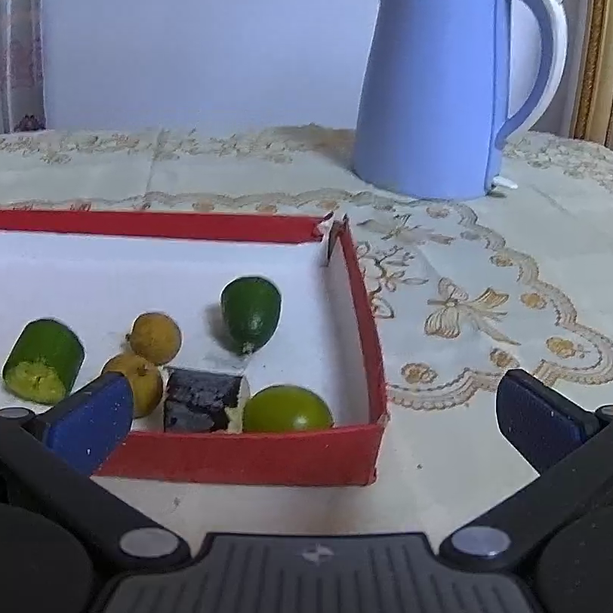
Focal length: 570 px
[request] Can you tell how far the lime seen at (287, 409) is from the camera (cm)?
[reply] ~20.6 cm
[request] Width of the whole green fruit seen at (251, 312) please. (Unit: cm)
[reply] ~3.0 cm
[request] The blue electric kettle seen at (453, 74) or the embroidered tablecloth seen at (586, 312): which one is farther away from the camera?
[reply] The blue electric kettle
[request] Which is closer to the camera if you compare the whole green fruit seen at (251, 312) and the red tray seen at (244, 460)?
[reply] The red tray
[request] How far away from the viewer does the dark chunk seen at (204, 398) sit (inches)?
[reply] ~8.0 in
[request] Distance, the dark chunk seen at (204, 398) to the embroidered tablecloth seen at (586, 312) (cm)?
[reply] ~26.4 cm
